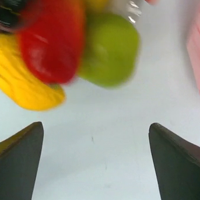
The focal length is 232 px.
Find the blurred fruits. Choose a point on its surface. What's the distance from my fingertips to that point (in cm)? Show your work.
Where the fingertips would meet: pixel (95, 122), depth ≈ 14.9 cm
Blurred fruits: pixel (51, 28), depth ≈ 18.2 cm
Ahead = object depth - fingertip depth = 18.2 - 14.9 = 3.3 cm
Right of the fingertips ≈ -3.5 cm
Down from the fingertips ≈ -7.0 cm
Total distance = sqrt(ahead^2 + right^2 + down^2) = sqrt(3.3^2 + (-3.5)^2 + (-7.0)^2) = 8.5 cm
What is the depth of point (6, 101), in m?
0.31
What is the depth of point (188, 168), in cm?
8.6
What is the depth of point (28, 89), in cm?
22.7
